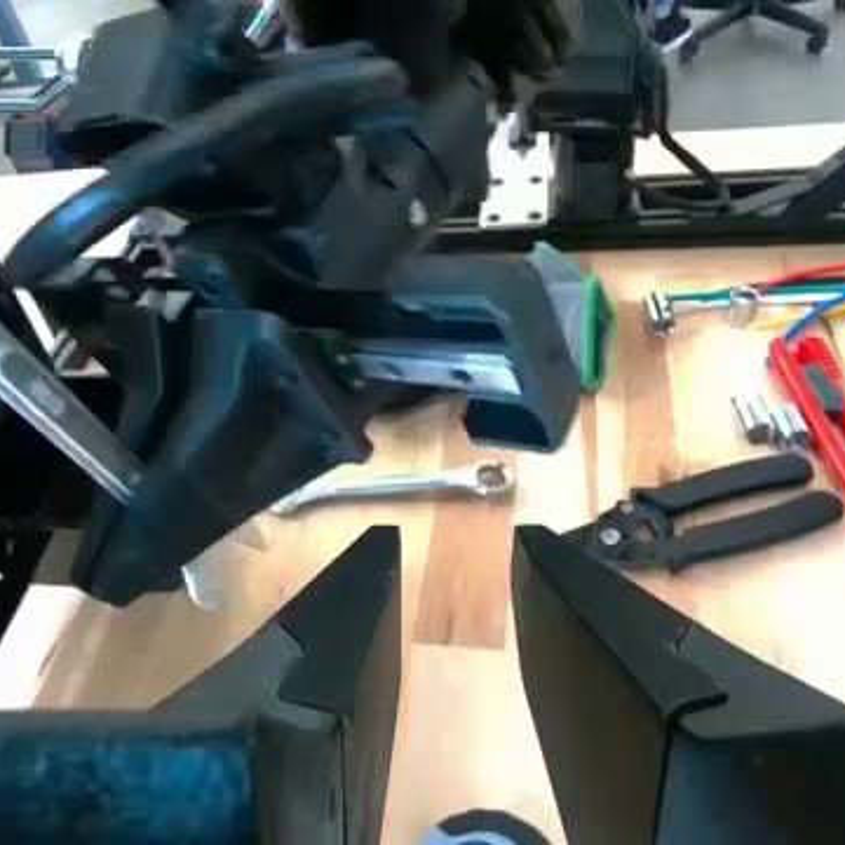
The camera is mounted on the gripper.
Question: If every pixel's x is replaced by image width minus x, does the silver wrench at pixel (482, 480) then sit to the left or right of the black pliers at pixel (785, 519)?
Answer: Right.

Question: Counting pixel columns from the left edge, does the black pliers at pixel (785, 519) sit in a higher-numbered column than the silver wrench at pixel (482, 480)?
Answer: Yes.

